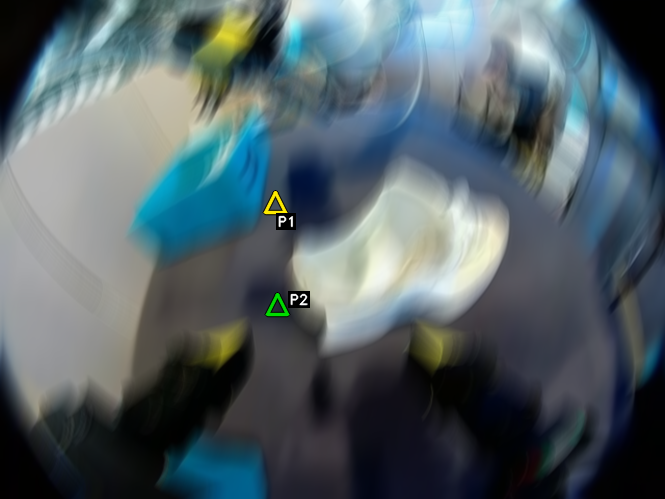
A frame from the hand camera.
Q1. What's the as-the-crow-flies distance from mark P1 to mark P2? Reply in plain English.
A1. Somewhere around 0.241 metres.

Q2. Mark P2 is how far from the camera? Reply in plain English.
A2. Mark P2 sits about 0.301 metres away.

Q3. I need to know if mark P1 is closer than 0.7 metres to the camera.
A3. yes

